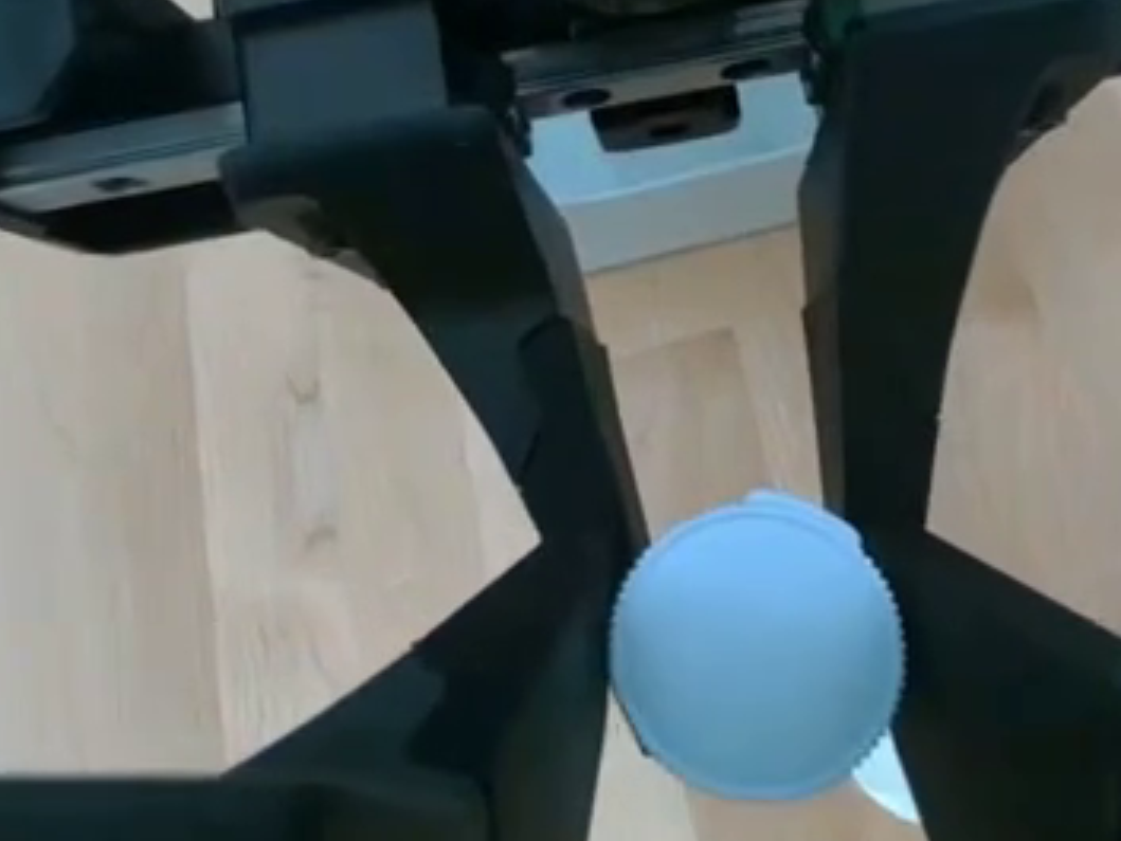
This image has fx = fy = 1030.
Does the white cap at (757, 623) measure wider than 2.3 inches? No.
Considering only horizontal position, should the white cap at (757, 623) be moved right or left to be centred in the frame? Left.
